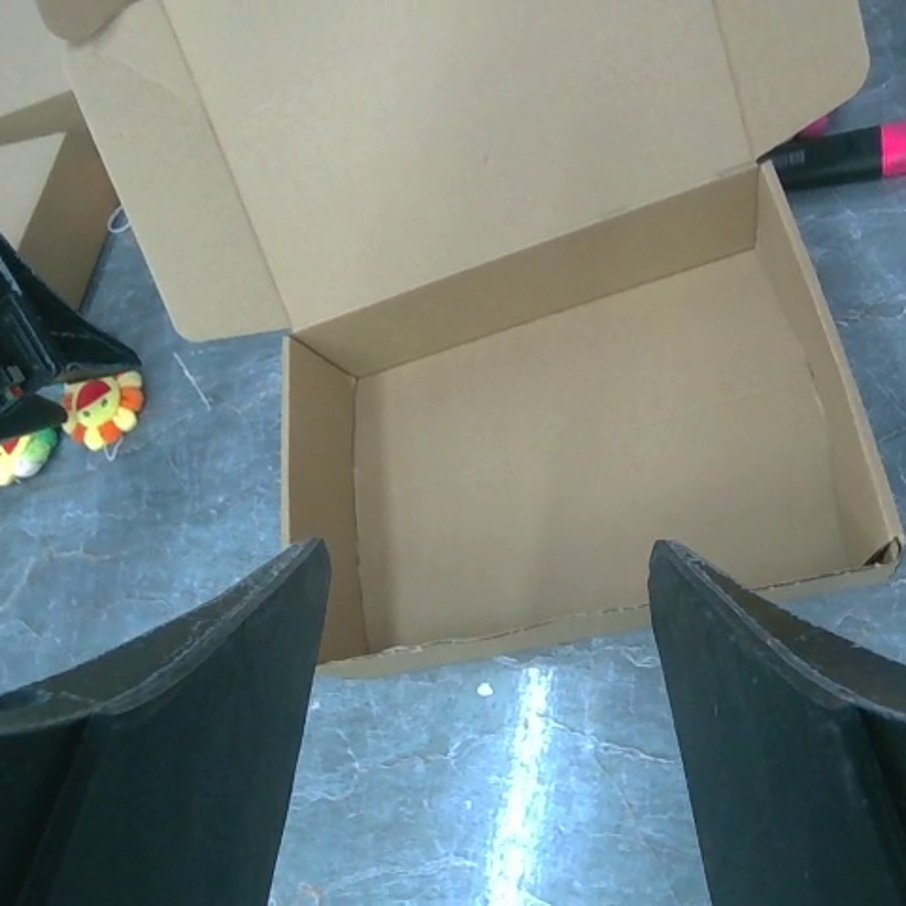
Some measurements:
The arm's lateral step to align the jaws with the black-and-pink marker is 19.4 centimetres right.
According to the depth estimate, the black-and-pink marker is 35.2 centimetres from the camera.
